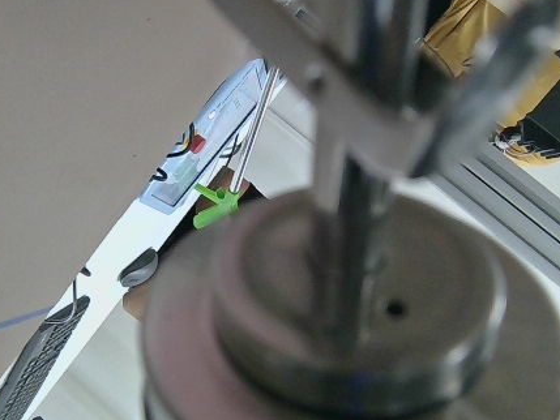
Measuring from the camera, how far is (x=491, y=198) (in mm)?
572

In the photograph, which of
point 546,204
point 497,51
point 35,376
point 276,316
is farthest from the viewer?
point 35,376

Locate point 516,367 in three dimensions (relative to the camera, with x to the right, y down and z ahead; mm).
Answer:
(44, 30, 114)

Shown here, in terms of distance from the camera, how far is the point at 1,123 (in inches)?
14.22

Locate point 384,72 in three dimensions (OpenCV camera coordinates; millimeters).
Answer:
(15, -20, 90)

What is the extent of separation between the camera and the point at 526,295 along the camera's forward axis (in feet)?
0.412

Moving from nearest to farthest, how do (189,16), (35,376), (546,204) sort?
(189,16) → (546,204) → (35,376)

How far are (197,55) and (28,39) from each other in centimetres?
22.3

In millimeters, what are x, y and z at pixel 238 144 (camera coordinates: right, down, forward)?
(-86, -134, 1236)

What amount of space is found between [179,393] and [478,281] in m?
0.060

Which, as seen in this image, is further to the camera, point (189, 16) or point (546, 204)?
point (546, 204)

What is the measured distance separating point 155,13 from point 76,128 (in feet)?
0.333

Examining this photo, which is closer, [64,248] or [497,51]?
[497,51]

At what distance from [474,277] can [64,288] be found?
2.049 feet

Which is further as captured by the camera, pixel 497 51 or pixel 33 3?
pixel 33 3

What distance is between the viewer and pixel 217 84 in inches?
24.81

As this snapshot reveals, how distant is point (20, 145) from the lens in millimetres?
394

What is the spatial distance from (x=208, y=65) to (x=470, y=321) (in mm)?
503

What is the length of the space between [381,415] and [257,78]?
36.76 inches

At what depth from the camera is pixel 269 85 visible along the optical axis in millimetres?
1041

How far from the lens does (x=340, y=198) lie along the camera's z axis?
10.5 centimetres

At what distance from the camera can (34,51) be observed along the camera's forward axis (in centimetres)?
34.2

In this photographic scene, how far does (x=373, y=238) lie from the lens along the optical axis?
10.8 centimetres
